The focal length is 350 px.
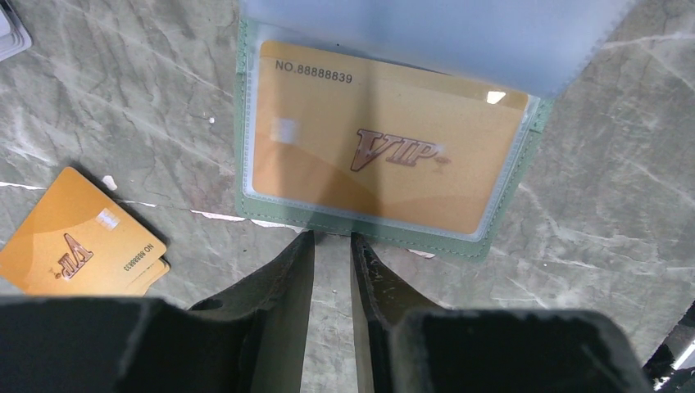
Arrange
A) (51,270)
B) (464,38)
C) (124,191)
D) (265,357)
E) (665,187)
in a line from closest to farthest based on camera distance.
(265,357) < (464,38) < (665,187) < (124,191) < (51,270)

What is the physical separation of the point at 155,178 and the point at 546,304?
180 millimetres

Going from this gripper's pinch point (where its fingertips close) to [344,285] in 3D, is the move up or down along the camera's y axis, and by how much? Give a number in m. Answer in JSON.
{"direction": "down", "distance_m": 0.023}

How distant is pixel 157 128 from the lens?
13.9 cm

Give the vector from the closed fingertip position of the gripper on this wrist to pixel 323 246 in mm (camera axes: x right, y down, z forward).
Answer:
(-4, 3, 7)

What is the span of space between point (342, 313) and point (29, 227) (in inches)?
6.13

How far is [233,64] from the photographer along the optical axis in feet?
0.406

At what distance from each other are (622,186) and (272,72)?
0.130m

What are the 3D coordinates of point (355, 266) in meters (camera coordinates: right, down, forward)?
(0.003, 0.021, 0.111)

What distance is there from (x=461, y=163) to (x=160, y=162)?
119mm

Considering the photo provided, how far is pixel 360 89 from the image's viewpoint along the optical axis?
0.371ft

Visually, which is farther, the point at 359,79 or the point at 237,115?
the point at 237,115

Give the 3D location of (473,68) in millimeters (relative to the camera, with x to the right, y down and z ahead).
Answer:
(38, -39, 107)

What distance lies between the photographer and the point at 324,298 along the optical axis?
171 mm

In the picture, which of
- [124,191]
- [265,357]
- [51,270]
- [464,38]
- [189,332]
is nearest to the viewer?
[189,332]

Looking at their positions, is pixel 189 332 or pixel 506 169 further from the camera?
pixel 506 169

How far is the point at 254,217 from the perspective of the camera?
0.149m

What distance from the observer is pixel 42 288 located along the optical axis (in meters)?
0.187

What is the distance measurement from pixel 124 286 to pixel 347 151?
0.142m

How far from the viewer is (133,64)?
0.419ft

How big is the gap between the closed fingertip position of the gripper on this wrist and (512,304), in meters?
0.087

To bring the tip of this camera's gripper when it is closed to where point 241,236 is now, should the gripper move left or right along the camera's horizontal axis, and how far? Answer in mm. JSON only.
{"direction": "left", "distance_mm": 41}

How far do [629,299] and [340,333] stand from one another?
13.1 cm

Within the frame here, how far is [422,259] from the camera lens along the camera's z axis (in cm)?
15.3

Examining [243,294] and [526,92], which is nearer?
[243,294]

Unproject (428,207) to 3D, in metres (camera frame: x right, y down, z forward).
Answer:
(0.030, 0.003, 0.130)

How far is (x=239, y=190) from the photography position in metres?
0.145
